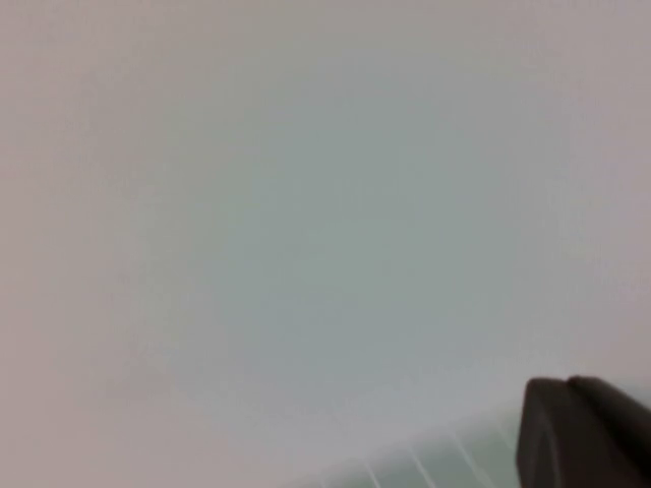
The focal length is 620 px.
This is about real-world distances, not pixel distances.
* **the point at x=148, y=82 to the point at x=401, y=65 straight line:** 16 centimeters
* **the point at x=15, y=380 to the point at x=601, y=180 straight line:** 43 centimeters
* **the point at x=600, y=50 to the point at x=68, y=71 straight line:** 33 centimeters
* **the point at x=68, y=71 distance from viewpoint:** 38 centimeters
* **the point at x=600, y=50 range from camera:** 39 centimeters
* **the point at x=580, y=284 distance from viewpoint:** 44 centimeters
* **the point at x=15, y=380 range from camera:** 44 centimeters
